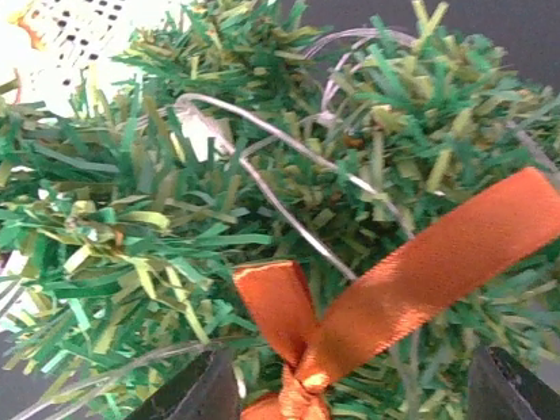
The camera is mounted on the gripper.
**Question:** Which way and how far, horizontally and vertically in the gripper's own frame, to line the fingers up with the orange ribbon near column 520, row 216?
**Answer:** right by 28 mm and up by 29 mm

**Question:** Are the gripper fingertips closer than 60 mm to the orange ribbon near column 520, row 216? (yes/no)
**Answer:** yes

